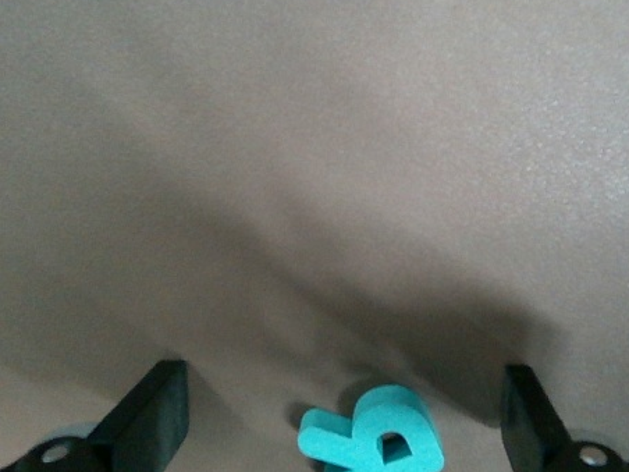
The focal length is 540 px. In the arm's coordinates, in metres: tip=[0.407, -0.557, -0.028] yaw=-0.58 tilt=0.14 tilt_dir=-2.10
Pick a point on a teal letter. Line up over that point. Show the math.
Teal letter: pixel (373, 444)
Spot straight below the gripper: (347, 392)
Gap right in the picture ≈ 0.008 m
Gap up in the picture ≈ 0.002 m
Picture right, in the arm's axes = (cos(yaw), sin(yaw)) = (cos(-0.58), sin(-0.58)) = (0.836, -0.548)
Picture up, in the arm's axes = (-sin(yaw), cos(yaw)) = (0.548, 0.836)
Move = gap right · picture right + gap up · picture up = 0.008 · (0.836, -0.548) + 0.002 · (0.548, 0.836) = (0.008, -0.003) m
Target = tip + move = (0.407, -0.557) + (0.008, -0.003) = (0.415, -0.560) m
Length of the move = √(0.008² + (-0.003)²) = 0.009 m
Lined up before the move (within 0.02 m)? 0.009 < 0.02, so yes
